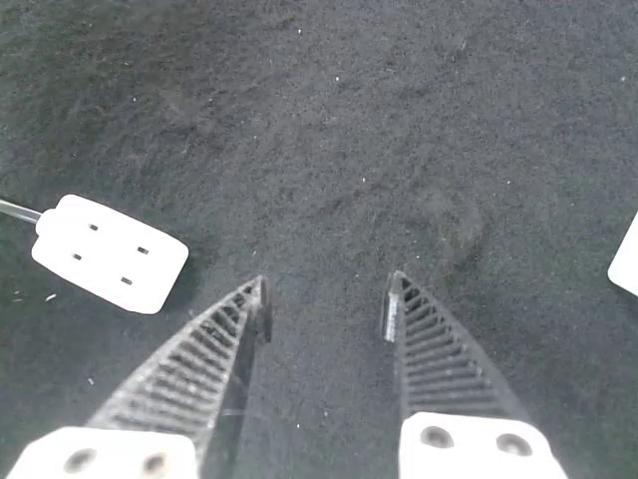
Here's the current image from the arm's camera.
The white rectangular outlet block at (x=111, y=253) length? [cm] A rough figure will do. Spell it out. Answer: Five centimetres
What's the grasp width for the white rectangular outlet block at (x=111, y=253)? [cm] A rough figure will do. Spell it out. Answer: Three centimetres
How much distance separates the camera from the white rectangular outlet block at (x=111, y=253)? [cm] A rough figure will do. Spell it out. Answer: Sixteen centimetres
